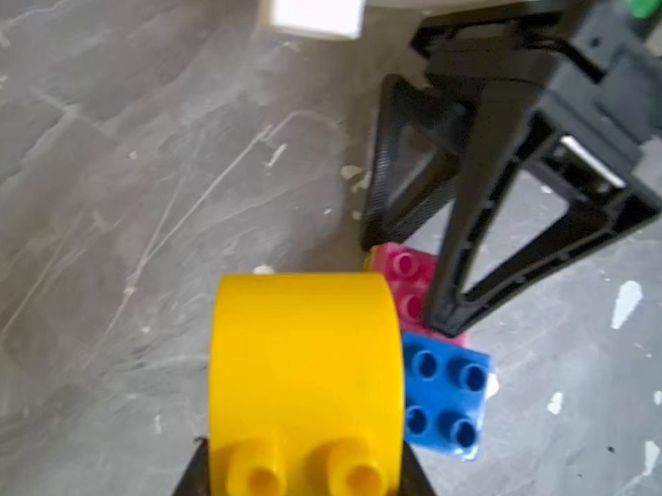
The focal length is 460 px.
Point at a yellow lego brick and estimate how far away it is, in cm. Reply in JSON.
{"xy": [305, 376], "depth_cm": 7.4}
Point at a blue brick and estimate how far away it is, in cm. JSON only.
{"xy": [448, 373], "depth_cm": 15.2}
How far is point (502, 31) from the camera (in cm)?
15.6
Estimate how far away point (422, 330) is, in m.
0.178
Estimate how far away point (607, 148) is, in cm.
14.2
